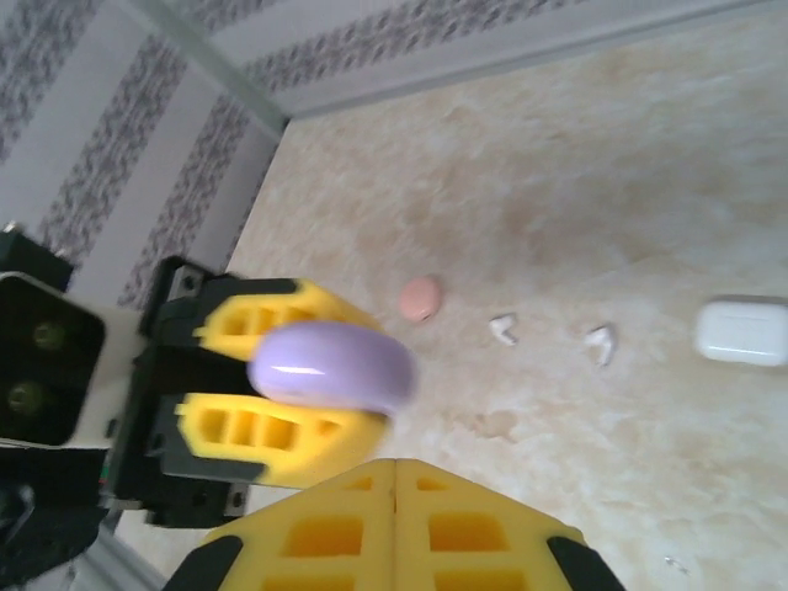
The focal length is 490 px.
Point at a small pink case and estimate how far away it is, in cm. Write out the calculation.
Location: (422, 297)
Edges: (399, 305), (442, 293)
Apparent span = √((442 - 399)² + (305 - 293)²) = 45 px
True span ≈ 4.8 cm
Distance from the camera = focal length × true span / apparent span = 490 × 4.8 / 45 = 52.3 cm
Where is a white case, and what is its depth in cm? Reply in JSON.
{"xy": [743, 333], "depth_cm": 33.7}
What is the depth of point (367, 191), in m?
0.660
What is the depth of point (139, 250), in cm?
74.3
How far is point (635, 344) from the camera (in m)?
0.393
